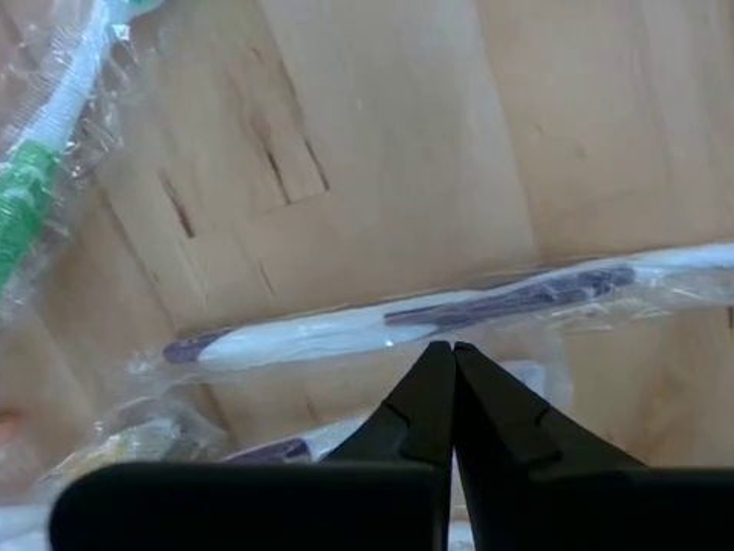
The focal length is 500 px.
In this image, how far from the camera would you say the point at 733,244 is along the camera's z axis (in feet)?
0.379

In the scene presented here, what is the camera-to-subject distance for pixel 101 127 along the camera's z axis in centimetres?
12.1

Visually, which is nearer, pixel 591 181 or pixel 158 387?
pixel 591 181

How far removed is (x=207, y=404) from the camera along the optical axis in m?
0.144

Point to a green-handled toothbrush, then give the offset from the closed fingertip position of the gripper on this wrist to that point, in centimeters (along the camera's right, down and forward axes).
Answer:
(0, 244), offset (-10.2, -2.6, 1.1)

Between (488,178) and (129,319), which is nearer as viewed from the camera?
(488,178)

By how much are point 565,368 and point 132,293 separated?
0.117 metres

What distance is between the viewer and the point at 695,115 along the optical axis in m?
0.107

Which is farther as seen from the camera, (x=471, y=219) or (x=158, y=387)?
(x=158, y=387)

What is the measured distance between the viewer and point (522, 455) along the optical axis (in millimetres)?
60

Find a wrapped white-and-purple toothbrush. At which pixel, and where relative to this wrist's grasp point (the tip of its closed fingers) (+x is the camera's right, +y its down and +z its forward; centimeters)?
(529,299), offset (2.3, -1.3, 1.7)

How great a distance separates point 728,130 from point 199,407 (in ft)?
0.503

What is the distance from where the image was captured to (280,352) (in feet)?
0.448

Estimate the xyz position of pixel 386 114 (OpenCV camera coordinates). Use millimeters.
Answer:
(5, -37, 114)

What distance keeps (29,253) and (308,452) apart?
3.43 inches

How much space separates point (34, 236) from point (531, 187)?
118mm

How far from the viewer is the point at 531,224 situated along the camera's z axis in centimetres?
11.9

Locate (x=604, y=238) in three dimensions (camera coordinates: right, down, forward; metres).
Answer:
(0.059, -0.009, 0.118)

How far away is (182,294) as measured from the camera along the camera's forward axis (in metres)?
0.134
